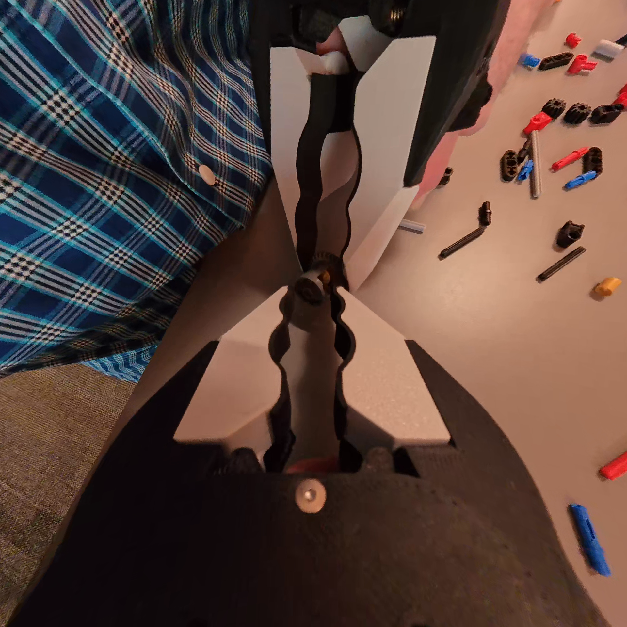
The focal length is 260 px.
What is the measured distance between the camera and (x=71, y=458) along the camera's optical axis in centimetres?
90.0

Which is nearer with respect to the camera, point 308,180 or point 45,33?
point 45,33

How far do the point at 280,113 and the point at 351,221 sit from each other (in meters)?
0.058

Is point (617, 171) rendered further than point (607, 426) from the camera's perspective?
Yes

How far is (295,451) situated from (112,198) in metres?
0.149

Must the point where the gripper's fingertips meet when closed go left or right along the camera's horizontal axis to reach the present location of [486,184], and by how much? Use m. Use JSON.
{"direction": "right", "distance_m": 0.118}

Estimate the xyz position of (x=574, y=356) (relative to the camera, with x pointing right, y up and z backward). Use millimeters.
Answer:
(139, -23, -140)

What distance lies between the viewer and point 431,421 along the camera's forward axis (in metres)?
0.067

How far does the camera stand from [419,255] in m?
0.169

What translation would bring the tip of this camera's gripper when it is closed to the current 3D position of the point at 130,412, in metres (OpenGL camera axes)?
(-0.111, -0.074, -0.006)

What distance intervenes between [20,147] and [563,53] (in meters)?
0.344

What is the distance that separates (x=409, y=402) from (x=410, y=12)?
112 millimetres

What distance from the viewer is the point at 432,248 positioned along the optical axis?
170mm

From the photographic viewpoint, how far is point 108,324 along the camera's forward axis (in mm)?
172

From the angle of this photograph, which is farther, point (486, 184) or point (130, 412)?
point (486, 184)

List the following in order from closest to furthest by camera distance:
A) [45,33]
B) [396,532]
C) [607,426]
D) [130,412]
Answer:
[396,532], [45,33], [607,426], [130,412]

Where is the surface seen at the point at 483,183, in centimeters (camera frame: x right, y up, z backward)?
(11.7, 9.0, -18.1)

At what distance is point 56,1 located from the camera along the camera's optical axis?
0.079m

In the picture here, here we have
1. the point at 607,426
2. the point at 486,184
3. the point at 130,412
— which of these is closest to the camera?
the point at 607,426

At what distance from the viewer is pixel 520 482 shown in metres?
0.055

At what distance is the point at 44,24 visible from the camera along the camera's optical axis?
0.079 metres

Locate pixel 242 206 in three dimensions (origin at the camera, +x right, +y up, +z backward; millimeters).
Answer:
(-44, 67, -165)

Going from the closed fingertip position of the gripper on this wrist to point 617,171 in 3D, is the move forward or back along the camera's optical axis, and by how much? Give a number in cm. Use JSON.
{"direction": "forward", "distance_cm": 1.9}

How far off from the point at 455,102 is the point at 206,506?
122 mm

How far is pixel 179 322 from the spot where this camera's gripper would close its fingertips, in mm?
94

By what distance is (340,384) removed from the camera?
7.7 cm
